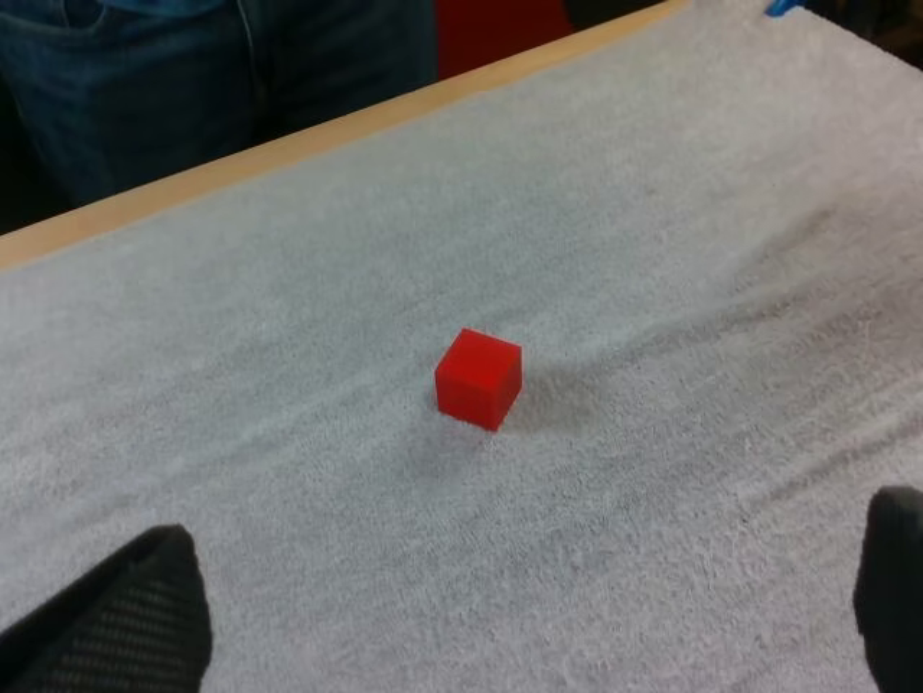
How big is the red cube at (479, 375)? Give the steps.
Physical size: about 5.3 cm
Edge pixels: (464, 421), (492, 337)
Apparent size = sqrt((492 - 464)^2 + (421 - 337)^2) = 89 px
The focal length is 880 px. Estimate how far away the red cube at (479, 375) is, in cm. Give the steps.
Depth = focal length * physical size / apparent size = 880 * 5.3 / 89 = 52.4 cm
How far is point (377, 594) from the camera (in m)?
0.462
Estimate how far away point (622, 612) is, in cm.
45.0
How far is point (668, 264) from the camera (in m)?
0.617
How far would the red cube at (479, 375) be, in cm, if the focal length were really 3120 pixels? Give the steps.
Depth = focal length * physical size / apparent size = 3120 * 5.3 / 89 = 185.8 cm
